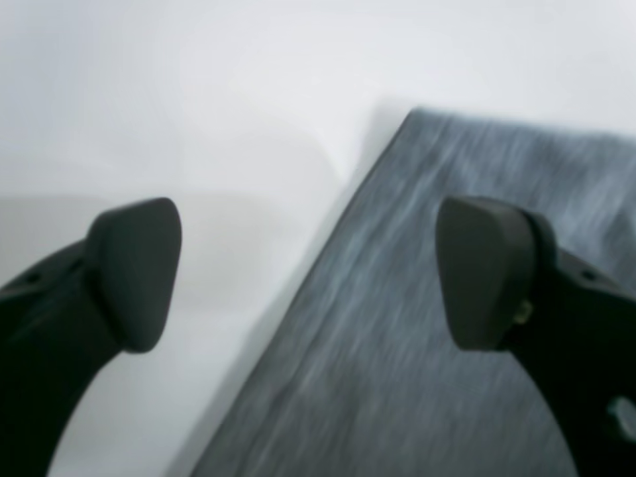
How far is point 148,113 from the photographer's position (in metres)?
0.132

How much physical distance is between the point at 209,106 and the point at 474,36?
0.126 meters

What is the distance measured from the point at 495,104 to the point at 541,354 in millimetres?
137

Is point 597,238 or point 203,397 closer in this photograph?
point 203,397

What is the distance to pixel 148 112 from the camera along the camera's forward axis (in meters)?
0.132

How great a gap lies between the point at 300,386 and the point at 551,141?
16.5cm

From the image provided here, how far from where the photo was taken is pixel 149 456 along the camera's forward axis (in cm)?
12.6

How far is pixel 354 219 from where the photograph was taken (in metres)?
0.149

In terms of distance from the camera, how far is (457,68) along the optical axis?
0.165 meters

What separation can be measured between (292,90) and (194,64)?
38mm

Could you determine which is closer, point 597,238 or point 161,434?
point 161,434

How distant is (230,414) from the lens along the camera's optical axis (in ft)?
0.440

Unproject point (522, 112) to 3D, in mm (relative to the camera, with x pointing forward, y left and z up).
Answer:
(173, -98, 60)

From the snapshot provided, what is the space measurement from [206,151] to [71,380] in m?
0.092

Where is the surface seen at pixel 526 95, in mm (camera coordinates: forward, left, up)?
(174, -101, 69)

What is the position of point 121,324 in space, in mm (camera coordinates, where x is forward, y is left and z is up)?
(75, 41, -18)

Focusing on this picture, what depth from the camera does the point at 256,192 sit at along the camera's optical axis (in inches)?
5.53

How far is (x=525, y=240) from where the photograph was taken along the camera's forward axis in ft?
0.226

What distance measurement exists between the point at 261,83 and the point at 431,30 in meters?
0.083

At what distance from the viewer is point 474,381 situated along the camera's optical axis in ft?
0.521

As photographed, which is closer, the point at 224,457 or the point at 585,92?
the point at 224,457
